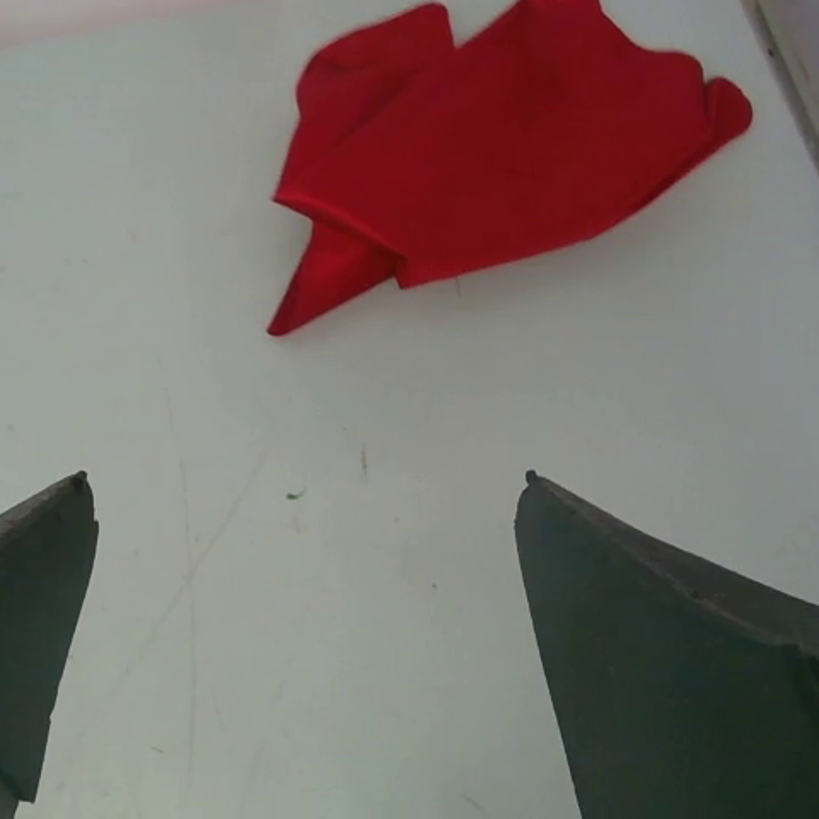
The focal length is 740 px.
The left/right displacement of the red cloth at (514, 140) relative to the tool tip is 15 centimeters to the right.
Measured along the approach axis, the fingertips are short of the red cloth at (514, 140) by 39 centimeters.
